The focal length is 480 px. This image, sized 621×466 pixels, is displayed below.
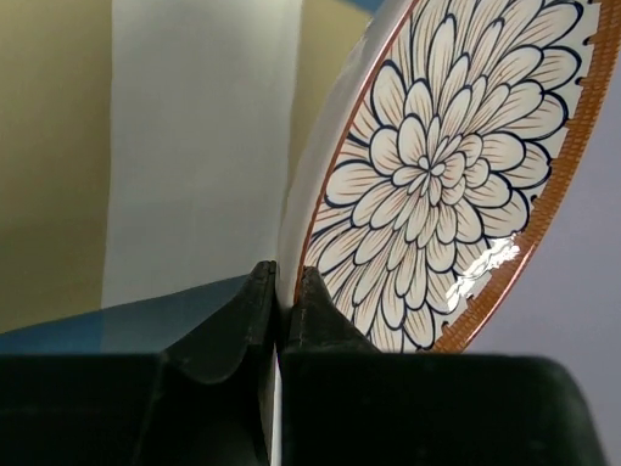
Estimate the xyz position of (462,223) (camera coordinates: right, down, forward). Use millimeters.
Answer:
(73, -5, 229)

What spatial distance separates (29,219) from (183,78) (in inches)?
4.12

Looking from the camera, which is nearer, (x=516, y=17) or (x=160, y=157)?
(x=516, y=17)

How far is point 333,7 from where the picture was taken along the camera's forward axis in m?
0.34

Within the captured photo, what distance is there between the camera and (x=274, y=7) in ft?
0.96

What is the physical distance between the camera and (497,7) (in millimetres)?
163

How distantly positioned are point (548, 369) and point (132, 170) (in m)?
0.24

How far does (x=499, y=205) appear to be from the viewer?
0.771ft

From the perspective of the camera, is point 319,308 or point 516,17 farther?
point 516,17

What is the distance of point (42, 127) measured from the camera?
0.20 meters

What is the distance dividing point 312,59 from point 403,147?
19.6cm

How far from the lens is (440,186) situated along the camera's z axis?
206 mm

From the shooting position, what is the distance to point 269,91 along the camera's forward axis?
30.8 centimetres

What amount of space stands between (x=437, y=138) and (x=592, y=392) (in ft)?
2.07

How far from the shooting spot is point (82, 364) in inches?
1.35

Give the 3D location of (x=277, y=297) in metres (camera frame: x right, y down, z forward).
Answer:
(-0.008, 0.016, 0.120)

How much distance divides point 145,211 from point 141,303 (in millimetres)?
55

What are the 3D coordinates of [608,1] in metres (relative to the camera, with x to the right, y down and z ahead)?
(0.117, -0.091, 0.185)

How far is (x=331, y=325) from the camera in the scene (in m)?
0.09

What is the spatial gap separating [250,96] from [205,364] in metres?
0.25

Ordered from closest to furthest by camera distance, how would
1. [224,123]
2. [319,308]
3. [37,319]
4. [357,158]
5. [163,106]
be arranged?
1. [319,308]
2. [357,158]
3. [37,319]
4. [163,106]
5. [224,123]

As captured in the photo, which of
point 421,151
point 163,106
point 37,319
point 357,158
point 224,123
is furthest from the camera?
point 224,123
